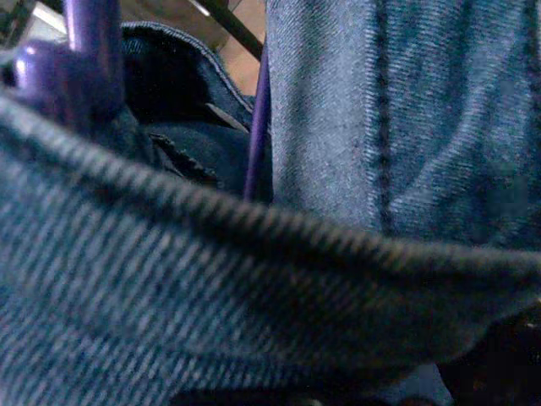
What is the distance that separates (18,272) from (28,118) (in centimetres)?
3.1

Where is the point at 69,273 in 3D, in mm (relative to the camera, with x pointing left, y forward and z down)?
(41, 68, 14)

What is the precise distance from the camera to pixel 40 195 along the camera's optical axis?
0.214 ft

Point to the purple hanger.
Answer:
(91,59)

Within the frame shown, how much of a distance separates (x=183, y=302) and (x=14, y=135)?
46mm

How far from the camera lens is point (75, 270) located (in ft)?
0.223

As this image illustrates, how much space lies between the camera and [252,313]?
77mm

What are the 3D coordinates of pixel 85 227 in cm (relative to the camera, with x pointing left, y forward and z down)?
(3.7, 6.7, 0.5)

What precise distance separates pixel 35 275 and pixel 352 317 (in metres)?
0.068

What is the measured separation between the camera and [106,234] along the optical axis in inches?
2.68

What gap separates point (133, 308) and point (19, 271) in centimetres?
2.4

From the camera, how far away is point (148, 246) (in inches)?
2.83

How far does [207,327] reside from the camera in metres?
0.074

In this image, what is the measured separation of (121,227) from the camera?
69 mm

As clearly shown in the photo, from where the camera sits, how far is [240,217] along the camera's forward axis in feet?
0.236
